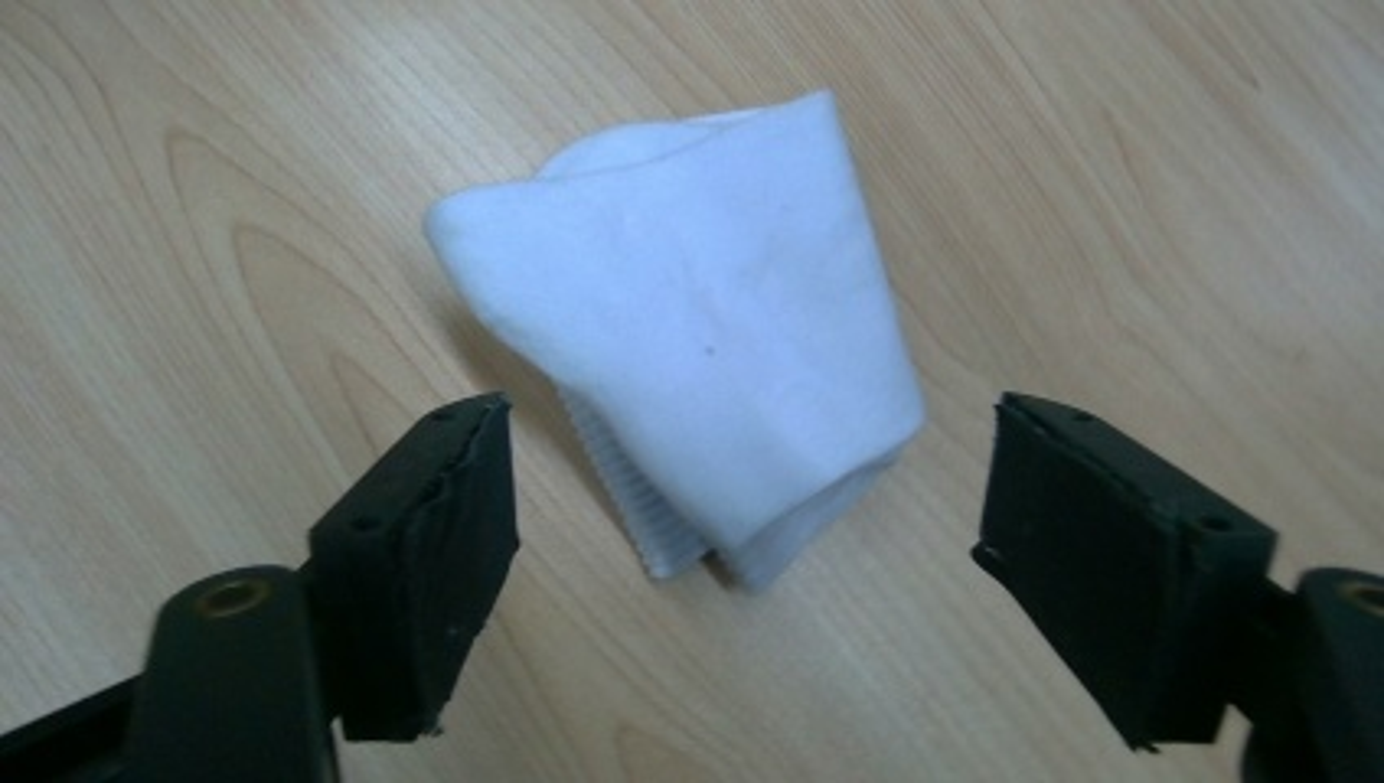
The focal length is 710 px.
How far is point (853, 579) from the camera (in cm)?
18.0
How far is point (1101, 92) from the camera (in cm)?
22.7
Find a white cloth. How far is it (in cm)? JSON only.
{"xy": [664, 269], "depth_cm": 15.0}
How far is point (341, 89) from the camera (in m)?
0.179
